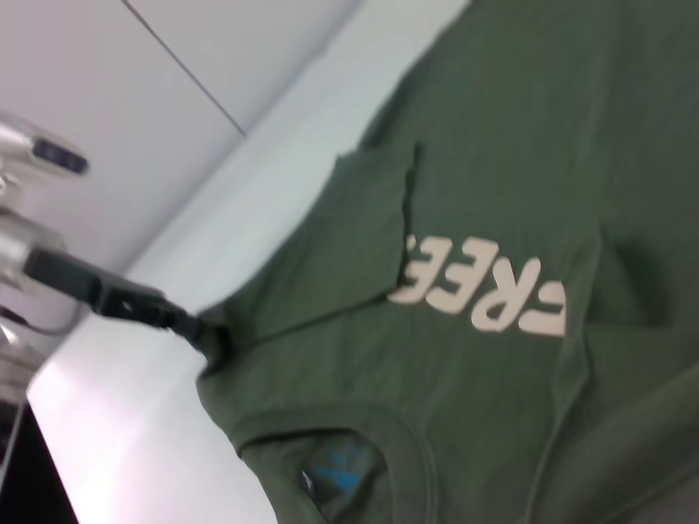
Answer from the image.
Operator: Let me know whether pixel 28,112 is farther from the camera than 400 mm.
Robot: Yes.
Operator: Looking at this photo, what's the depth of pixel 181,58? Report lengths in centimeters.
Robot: 87.6 cm.
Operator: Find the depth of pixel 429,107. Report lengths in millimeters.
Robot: 617 mm.
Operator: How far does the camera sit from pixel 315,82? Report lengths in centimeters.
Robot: 89.3 cm.
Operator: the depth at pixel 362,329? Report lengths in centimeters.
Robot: 45.8 cm.
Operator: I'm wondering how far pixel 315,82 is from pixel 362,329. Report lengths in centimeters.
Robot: 52.6 cm.
